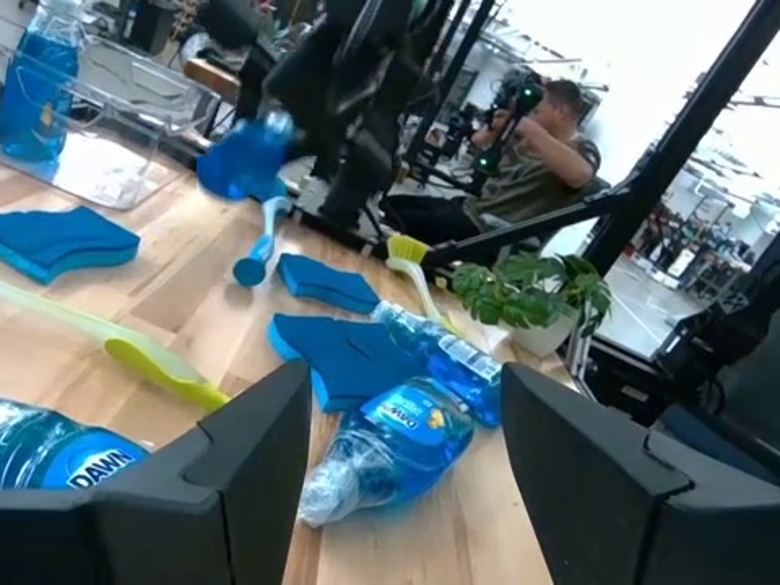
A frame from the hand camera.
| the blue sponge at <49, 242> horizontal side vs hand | left |
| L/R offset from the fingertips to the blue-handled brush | left 5 inches |
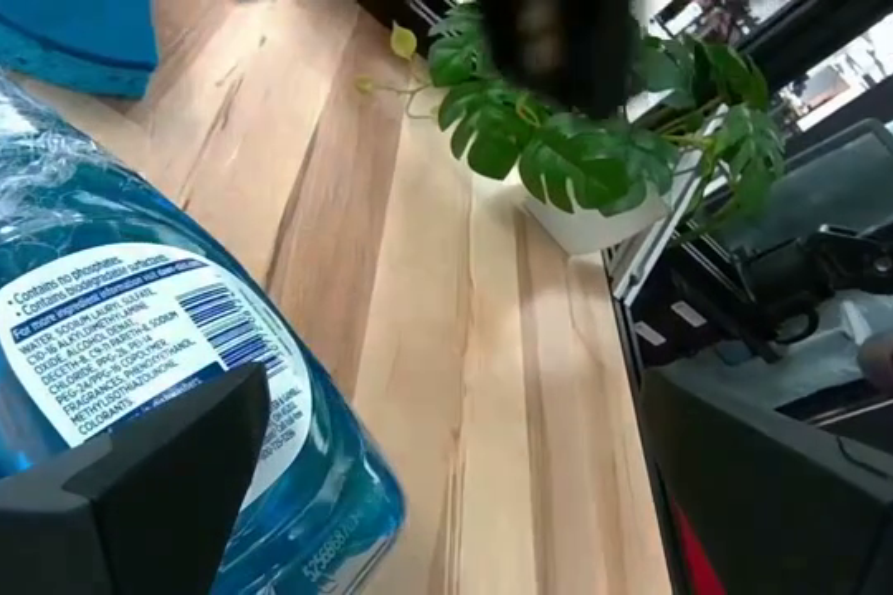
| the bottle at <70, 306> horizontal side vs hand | left |
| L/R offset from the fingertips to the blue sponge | left 5 inches |
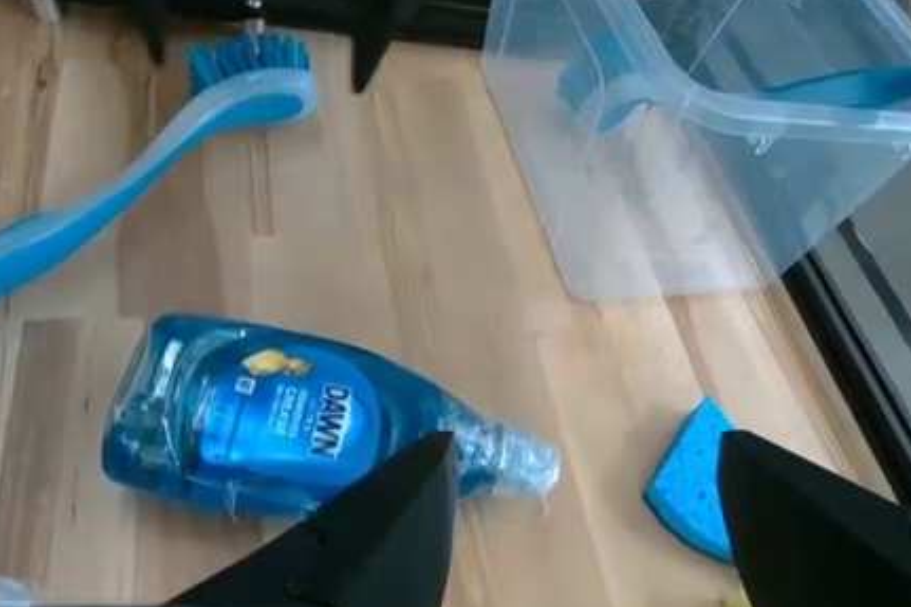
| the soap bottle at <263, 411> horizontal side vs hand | left |
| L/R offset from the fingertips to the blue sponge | right 2 inches |
